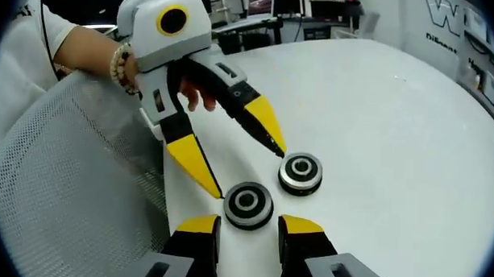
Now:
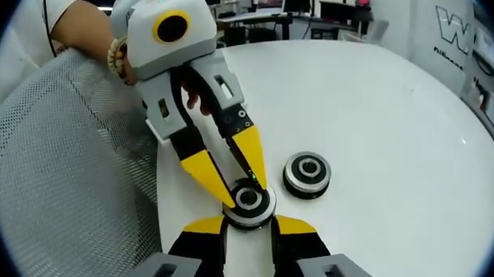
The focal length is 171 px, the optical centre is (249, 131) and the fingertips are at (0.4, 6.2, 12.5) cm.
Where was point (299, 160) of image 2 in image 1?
[292, 161]
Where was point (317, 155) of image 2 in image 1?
[309, 154]
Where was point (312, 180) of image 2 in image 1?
[305, 178]
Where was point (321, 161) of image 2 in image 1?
[313, 159]
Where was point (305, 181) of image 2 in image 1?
[298, 179]
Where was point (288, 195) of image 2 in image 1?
[284, 193]
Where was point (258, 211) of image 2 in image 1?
[255, 211]
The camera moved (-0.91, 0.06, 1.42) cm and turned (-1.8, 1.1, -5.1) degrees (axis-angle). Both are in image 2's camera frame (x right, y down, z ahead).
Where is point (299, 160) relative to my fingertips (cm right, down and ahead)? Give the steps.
In image 1: (292, 161)
Lens distortion: too large to triangulate
Estimated depth ≈ 14.8 cm
Right of the camera ≈ 4.5 cm
Down from the camera ≈ 2.7 cm
From the fingertips = (right, down, depth) − fingertips = (4.5, 2.7, 14.8) − (0.4, 6.2, 12.5) = (4.1, -3.5, 2.3) cm
Would the fingertips close on that exact spot? no
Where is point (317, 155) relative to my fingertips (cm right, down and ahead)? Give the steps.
In image 1: (309, 154)
Lens distortion: too large to triangulate
Estimated depth ≈ 15.0 cm
Right of the camera ≈ 6.4 cm
Down from the camera ≈ 2.2 cm
From the fingertips = (right, down, depth) − fingertips = (6.4, 2.2, 15.0) − (0.4, 6.2, 12.5) = (6.0, -4.0, 2.5) cm
Would the fingertips close on that exact spot? no
